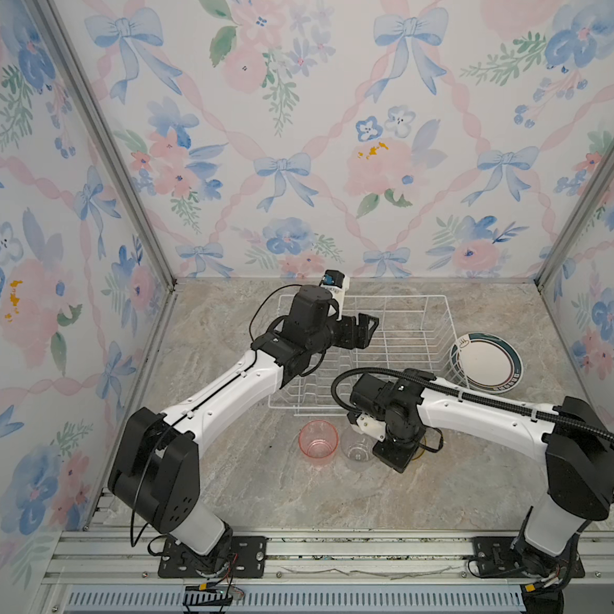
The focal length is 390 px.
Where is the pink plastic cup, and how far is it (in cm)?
(318, 438), 90.1 cm
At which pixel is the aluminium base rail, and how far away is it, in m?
(297, 558), 0.766 m
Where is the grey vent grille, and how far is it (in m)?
(79, 599), 0.717 m
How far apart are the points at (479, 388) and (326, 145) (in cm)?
69.4
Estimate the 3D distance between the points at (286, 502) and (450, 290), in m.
0.772
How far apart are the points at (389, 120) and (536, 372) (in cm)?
73.3
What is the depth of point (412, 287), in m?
1.218
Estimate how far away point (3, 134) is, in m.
0.634
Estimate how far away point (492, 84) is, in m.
0.837
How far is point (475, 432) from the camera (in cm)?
54.0
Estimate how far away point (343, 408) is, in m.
0.756
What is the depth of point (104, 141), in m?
0.887
